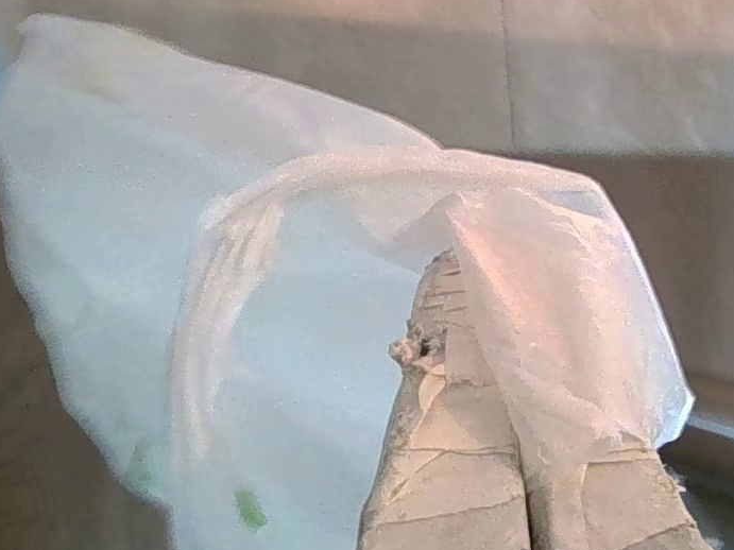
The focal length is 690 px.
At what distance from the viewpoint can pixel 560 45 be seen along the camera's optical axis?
90.0cm

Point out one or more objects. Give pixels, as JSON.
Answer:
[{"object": "trash bag", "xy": [223, 324]}]

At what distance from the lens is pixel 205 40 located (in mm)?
747

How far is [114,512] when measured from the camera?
711 mm

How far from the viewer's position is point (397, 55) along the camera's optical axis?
32.24 inches

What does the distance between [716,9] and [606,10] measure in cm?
21.7

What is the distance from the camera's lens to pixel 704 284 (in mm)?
980

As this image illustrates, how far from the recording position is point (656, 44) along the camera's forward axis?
0.958 metres

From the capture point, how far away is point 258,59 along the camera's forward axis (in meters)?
0.764

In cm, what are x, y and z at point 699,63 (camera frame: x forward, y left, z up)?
(98.8, -49.4, 31.6)

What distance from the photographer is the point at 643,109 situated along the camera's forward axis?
946mm

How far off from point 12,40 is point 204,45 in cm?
17.5

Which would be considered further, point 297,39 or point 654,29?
point 654,29

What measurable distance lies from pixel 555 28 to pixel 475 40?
126 mm

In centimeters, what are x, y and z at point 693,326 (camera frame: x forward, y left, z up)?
(96.9, -48.1, -7.6)

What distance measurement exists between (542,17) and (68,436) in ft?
2.445

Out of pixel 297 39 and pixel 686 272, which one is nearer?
pixel 297 39
